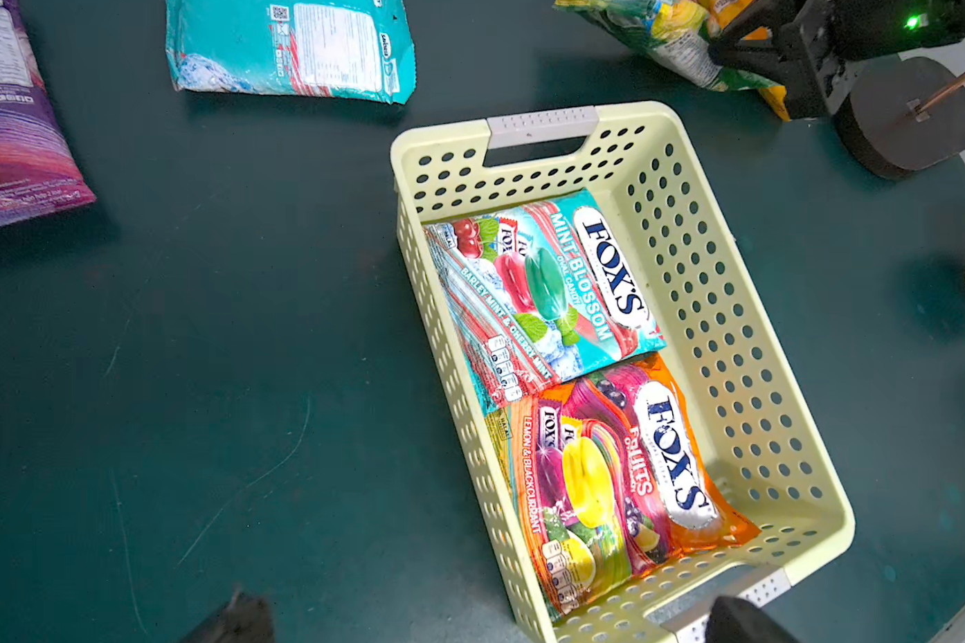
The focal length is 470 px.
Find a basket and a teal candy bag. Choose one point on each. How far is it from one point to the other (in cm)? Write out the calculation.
Basket: pixel (637, 164), depth ≈ 36.1 cm
Teal candy bag: pixel (273, 25), depth ≈ 32.9 cm
Offset across the image ≈ 28.0 cm
Depth offset = 36.1 − 32.9 = 3.2 cm
Straight-line distance = √(offset across the image² + depth offset²) = √(28.0² + 3.2²) = 28.2 cm
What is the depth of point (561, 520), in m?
0.290
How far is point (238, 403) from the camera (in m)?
0.283
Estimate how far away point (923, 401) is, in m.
0.434
